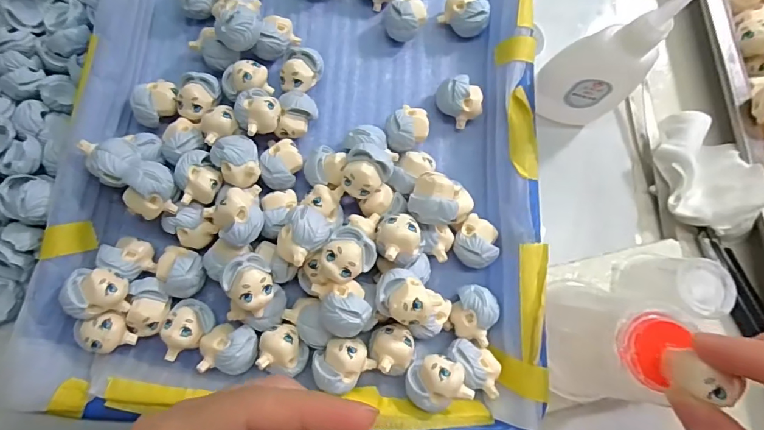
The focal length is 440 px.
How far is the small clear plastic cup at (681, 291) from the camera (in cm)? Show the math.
Edge pixels: (616, 268), (735, 303)
Actual size: about 6.3 cm
Size in pixels = sqrt((735 - 616)^2 + (303 - 268)^2) = 124 px
Distance = focal length * actual size / size in pixels = 440 * 6.3 / 124 = 22.4 cm
